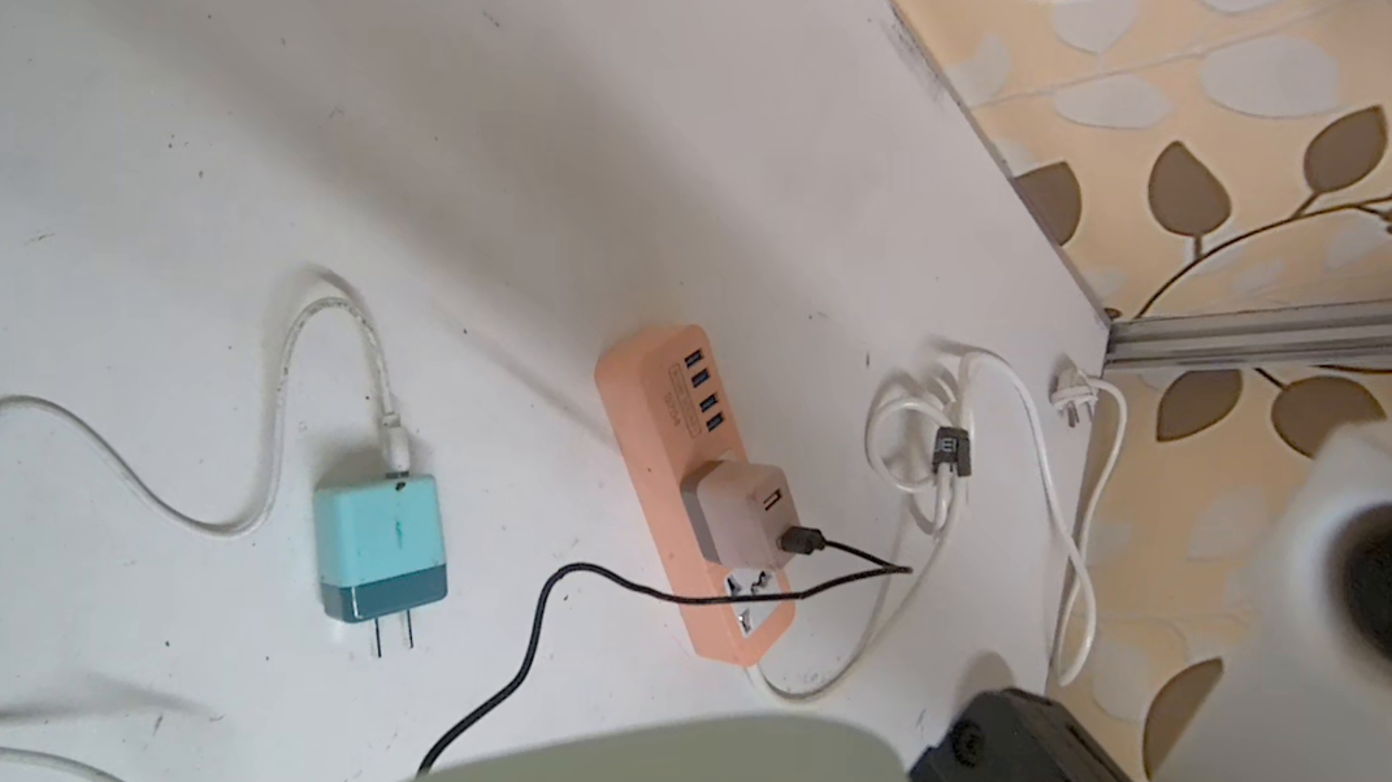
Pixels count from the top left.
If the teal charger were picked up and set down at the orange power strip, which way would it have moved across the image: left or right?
Right.

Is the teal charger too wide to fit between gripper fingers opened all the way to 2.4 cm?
Yes.

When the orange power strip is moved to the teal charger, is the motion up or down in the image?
Down.

